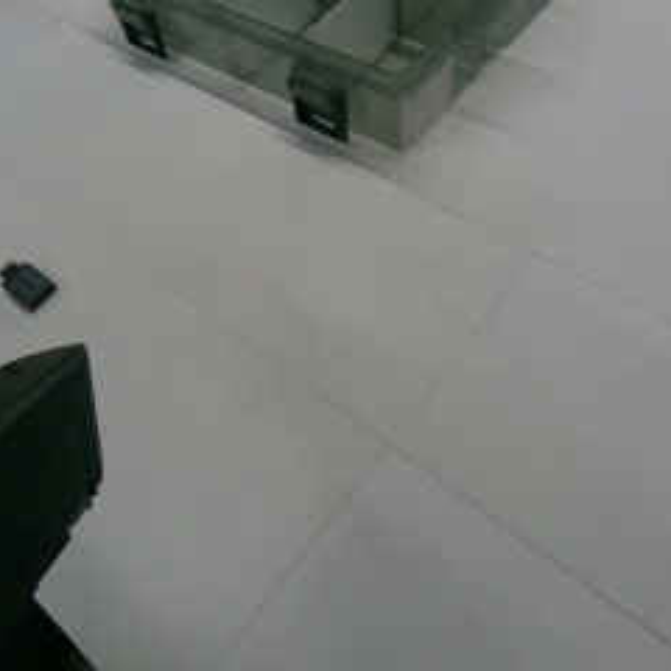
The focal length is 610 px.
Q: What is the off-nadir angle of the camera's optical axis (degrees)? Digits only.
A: 29
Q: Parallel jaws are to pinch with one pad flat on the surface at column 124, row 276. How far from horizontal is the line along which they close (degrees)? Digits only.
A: 90
